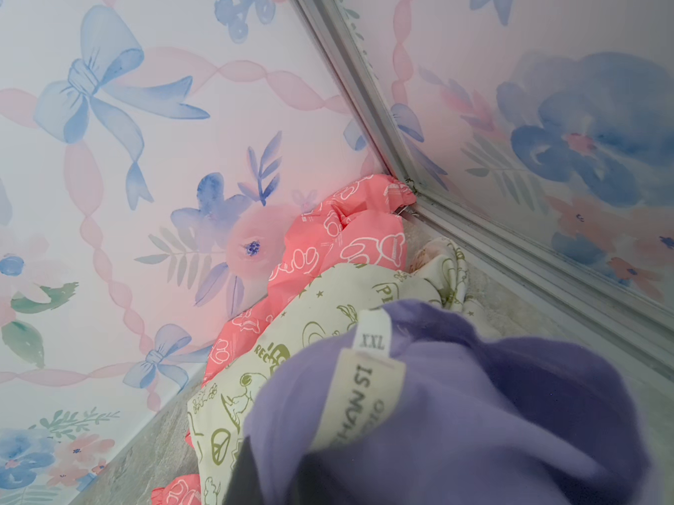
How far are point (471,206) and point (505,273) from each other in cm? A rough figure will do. The direct distance between point (471,206) and point (505,273) works out to 13cm.
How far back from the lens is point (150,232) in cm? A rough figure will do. Seen from the camera, point (150,232) lies at a depth of 44cm.
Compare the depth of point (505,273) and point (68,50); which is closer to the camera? Of point (505,273) and point (68,50), the one in front from the camera's view is point (68,50).
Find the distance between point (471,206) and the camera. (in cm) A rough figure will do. Point (471,206) appears at a camera distance of 53cm.
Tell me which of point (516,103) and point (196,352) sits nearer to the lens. Checking point (516,103) against point (196,352), the one with less depth is point (516,103).
